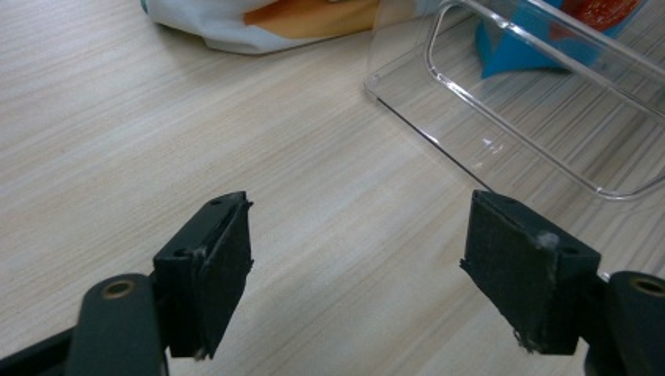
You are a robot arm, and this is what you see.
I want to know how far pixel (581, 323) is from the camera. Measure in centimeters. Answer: Roughly 6.3 cm from the viewpoint.
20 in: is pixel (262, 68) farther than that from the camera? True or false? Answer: false
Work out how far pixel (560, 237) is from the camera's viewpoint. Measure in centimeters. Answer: The camera is 6.6 cm from pixel (560, 237).
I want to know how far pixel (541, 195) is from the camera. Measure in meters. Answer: Depth: 0.159 m.
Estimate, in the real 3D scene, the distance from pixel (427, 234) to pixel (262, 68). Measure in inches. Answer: 5.0 in
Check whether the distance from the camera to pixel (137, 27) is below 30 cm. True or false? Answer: true
